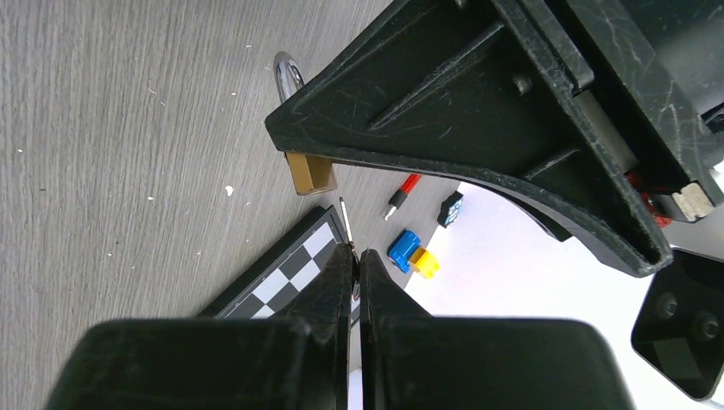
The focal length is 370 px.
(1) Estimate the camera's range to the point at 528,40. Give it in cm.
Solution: It's 9.5 centimetres away.
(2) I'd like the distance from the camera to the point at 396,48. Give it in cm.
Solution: The point at 396,48 sits about 11.5 centimetres away.
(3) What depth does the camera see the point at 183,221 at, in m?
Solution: Around 0.293 metres.
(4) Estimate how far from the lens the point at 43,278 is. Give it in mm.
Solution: It's roughly 236 millimetres from the lens.
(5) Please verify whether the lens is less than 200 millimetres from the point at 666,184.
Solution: yes
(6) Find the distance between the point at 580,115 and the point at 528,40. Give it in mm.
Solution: Somewhere around 23 millimetres.
